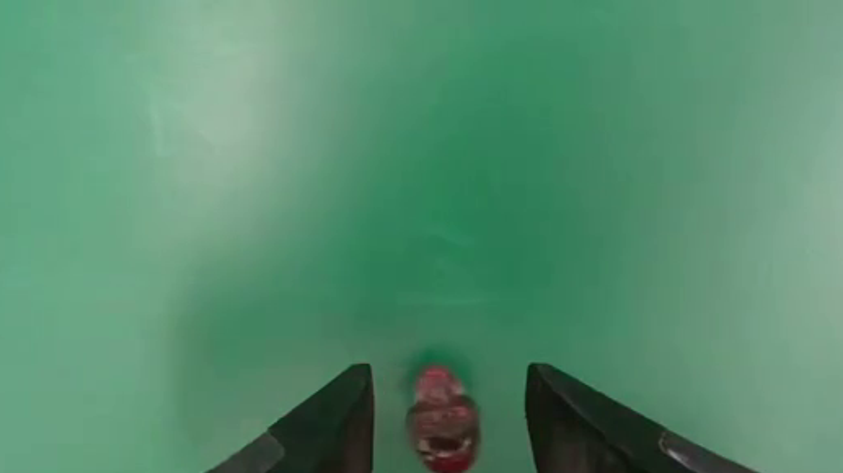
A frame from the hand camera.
Input: What's the hand-relative offset to the small dark red trinket @ (444, 419)?
Output: Left by 0.001 m / down by 0.008 m / forward by 0.001 m.
